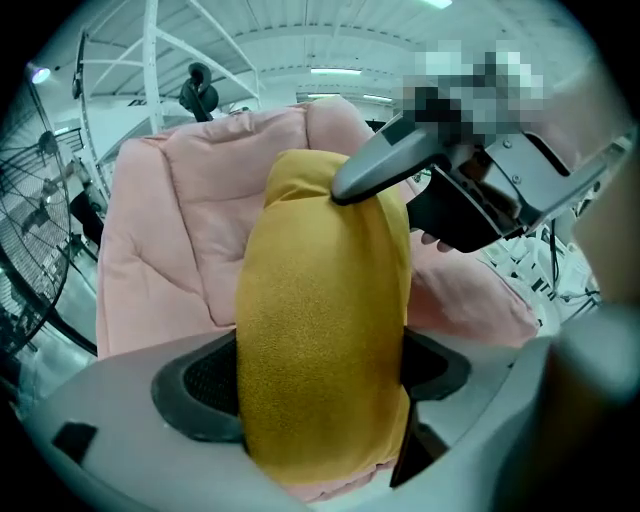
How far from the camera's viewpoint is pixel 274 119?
28.9cm

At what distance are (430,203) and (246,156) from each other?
37.0 centimetres

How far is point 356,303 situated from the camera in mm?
94

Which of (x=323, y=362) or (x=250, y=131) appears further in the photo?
(x=250, y=131)

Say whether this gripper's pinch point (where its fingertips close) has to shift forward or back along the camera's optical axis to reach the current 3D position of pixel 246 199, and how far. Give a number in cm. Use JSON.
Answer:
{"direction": "forward", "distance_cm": 22.5}

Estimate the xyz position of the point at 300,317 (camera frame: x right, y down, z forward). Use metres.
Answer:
(-0.013, 0.038, 0.088)

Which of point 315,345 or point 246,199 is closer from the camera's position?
point 315,345

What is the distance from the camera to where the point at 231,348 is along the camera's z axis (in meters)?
0.076

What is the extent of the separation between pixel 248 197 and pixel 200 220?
0.126 metres

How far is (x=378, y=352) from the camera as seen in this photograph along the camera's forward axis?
0.085 meters

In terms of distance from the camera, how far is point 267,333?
0.085 metres

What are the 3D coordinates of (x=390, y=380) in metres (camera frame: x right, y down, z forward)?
(0.048, 0.088, 0.083)

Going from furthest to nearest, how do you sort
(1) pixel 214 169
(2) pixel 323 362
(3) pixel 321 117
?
1. (3) pixel 321 117
2. (1) pixel 214 169
3. (2) pixel 323 362

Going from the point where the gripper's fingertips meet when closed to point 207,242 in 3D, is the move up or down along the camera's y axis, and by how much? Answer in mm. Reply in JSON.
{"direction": "up", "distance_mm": 81}

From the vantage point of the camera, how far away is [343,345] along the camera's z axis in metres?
0.084

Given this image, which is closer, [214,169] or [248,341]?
[248,341]

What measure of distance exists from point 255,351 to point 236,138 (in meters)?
0.409

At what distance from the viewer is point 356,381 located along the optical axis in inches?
3.04

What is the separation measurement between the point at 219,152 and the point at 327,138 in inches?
10.25

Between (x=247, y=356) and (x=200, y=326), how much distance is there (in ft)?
0.768

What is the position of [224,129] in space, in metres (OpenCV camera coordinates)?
(-0.222, -0.287, 0.250)

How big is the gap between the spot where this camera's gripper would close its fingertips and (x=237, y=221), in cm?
33.0

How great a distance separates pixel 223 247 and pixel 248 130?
282 mm

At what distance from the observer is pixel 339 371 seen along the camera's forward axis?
78mm

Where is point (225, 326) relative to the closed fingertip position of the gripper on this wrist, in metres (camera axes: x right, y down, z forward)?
(-0.221, 0.105, 0.173)

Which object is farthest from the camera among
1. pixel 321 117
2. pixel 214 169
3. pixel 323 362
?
pixel 321 117

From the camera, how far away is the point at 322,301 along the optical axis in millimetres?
91
